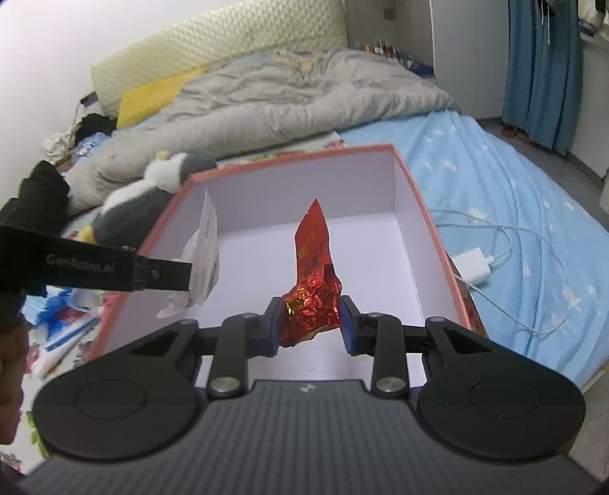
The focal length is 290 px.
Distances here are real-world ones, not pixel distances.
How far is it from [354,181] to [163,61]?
183.0 centimetres

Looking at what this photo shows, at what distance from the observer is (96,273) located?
0.091m

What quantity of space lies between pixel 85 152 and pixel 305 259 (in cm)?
182.4

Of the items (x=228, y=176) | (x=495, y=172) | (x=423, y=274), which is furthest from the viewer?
(x=495, y=172)

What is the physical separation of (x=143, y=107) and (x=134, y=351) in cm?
183.0

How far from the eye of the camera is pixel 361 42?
1616 mm

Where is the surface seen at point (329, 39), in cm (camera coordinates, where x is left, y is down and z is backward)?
(-14.0, -132.0, -155.5)

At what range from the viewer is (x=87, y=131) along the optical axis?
1.400m

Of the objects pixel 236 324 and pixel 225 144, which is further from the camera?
pixel 225 144

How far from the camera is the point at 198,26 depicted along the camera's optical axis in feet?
4.458

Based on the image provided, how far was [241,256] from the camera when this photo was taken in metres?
0.416

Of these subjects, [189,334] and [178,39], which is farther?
[178,39]

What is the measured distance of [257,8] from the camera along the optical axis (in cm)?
135.0

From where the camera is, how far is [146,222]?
1.412ft

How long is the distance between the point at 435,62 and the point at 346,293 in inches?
68.04

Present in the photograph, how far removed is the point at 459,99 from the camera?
1.579 meters

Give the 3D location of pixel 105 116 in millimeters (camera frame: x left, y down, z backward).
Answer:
(1437, -857, -1486)

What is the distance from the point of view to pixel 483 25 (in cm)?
119.6

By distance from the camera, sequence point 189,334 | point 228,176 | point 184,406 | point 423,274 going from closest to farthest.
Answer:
point 184,406 → point 189,334 → point 423,274 → point 228,176

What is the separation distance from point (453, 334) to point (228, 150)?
0.661 metres

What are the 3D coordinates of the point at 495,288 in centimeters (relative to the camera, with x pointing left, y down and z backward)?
(-22.7, 6.2, -28.4)

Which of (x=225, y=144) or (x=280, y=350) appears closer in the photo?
(x=280, y=350)

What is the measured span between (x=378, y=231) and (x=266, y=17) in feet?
5.773
